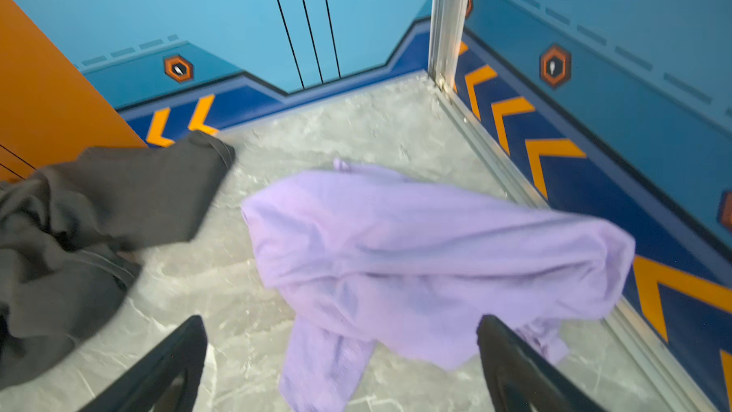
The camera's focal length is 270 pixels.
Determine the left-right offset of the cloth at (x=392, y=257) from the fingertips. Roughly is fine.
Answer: Estimate: 52 mm right.
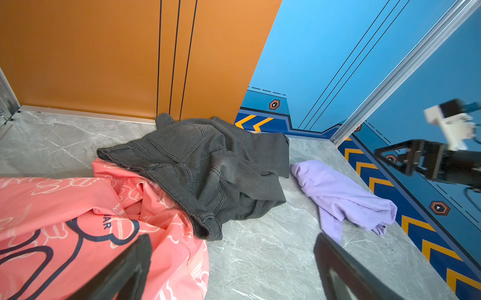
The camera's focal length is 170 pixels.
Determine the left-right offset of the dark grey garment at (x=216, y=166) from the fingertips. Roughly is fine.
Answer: Estimate: 41 mm left.
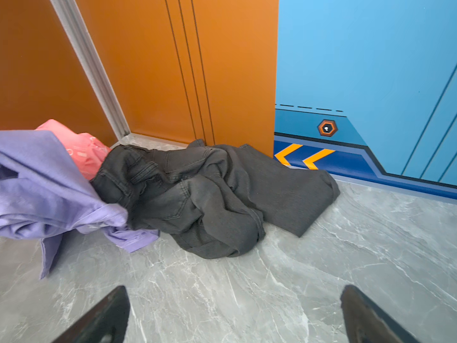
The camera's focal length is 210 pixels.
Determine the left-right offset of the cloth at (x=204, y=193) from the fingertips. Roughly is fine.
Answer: Estimate: 63 mm left.
